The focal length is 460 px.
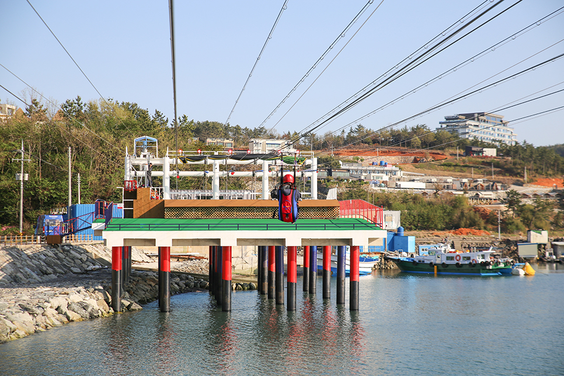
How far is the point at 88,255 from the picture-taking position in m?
48.5

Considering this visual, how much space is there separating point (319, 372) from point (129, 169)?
2585 cm

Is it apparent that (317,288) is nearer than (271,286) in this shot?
No

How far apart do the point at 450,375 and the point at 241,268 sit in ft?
117

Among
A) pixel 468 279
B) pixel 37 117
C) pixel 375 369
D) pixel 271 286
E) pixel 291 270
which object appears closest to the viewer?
pixel 375 369

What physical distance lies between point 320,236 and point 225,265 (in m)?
6.96

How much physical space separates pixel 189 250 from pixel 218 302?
2486 cm

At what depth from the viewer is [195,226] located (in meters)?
31.7

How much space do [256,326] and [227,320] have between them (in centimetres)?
236

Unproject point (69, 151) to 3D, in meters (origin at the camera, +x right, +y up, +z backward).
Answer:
(-23.90, 4.11, -51.38)

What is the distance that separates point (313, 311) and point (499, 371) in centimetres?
1434

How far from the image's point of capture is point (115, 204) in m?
45.3

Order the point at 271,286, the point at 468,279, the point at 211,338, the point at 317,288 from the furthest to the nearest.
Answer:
the point at 468,279, the point at 317,288, the point at 271,286, the point at 211,338

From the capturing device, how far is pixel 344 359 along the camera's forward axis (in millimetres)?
24469

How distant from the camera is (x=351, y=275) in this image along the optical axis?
33531 millimetres

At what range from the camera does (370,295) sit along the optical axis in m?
45.3

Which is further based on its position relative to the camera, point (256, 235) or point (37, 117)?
point (37, 117)

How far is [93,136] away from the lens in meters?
75.2

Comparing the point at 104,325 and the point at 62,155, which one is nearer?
the point at 104,325

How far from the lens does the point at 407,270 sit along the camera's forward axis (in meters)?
68.7

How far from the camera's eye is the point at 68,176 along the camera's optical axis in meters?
67.5

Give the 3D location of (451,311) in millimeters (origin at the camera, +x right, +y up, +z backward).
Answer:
(14301, -10448, -38594)

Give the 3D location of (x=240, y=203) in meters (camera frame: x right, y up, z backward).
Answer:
(-3.18, -1.19, -35.22)
